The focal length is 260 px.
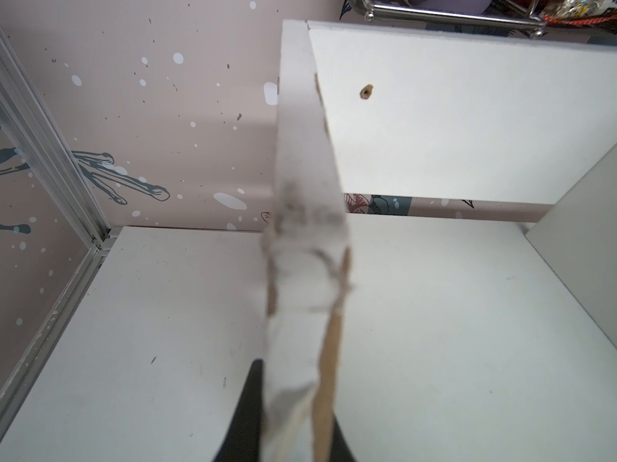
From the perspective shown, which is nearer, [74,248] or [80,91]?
[80,91]

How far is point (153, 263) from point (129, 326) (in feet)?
0.352

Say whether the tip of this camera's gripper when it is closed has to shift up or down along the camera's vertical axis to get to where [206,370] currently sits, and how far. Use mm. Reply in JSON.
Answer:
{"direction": "down", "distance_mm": 126}

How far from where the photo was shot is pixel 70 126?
36.6cm

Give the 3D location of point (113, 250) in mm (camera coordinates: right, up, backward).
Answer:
(-354, -33, -441)

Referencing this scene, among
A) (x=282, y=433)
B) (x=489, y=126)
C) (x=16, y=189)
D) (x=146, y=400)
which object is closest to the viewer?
(x=282, y=433)

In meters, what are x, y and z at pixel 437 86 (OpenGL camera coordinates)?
(0.067, 0.072, -0.142)

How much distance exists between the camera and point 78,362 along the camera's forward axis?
0.323m

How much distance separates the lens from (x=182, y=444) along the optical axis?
0.945 feet

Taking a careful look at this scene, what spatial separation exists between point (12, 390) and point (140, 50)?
1.540 ft

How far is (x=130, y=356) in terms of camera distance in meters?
0.337

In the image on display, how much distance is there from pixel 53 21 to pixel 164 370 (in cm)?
43.2

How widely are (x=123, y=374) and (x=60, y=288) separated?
0.753ft

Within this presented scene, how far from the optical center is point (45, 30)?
288 mm

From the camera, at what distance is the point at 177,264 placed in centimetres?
44.0

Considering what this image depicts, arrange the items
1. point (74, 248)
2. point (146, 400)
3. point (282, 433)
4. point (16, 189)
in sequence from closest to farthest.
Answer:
point (282, 433)
point (146, 400)
point (16, 189)
point (74, 248)

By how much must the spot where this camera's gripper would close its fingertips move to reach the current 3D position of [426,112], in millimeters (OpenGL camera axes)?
(76, 113, -60)

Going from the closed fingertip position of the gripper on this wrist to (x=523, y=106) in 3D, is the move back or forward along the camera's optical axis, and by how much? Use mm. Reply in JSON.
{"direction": "forward", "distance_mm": 55}

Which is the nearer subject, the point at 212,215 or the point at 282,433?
the point at 282,433

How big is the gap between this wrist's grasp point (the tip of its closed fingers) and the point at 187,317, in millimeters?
345

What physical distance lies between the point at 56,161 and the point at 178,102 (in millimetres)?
224

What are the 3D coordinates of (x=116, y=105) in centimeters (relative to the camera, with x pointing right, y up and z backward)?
(-28.4, 17.4, -35.6)

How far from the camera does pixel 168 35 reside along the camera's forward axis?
313 mm

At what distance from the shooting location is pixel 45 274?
0.389m

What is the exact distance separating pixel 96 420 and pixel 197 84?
422 mm

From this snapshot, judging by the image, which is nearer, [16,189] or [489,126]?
[489,126]

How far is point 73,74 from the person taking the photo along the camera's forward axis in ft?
1.060
